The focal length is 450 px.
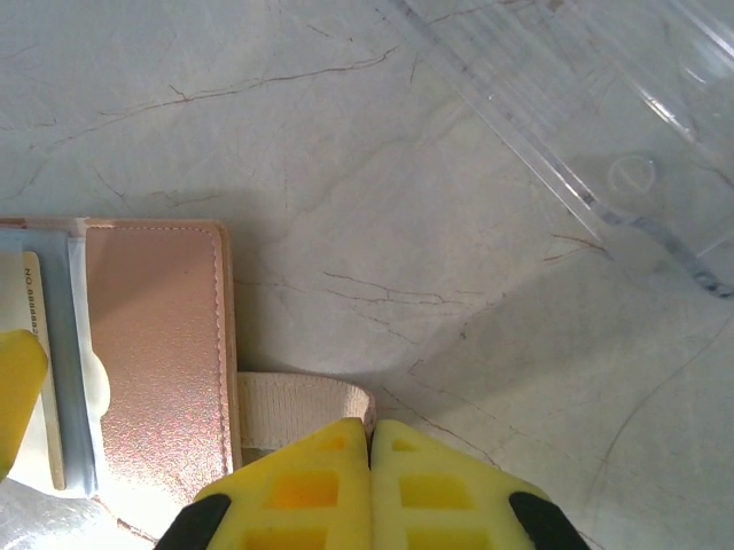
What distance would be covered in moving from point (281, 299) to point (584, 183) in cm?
7.6

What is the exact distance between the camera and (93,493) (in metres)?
0.150

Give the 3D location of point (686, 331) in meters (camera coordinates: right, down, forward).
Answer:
(0.059, 0.010, 0.081)

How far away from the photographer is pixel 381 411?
0.111 metres

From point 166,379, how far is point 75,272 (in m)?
0.044

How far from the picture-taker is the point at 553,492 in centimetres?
9.5

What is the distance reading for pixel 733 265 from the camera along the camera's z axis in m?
0.077

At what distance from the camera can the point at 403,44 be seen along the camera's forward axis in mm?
97

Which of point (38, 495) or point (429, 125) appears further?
point (38, 495)

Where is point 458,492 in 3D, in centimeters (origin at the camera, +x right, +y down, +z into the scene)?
(1.5, 3.4, 7.0)

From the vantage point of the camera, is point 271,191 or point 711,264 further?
point 271,191

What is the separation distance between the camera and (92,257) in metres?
0.131

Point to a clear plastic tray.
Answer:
(574, 126)

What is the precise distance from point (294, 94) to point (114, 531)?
0.164 m

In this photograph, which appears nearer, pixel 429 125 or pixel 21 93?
pixel 429 125

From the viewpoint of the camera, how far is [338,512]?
60 mm

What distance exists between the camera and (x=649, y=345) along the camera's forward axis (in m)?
0.084

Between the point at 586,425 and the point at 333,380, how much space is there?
0.058 metres
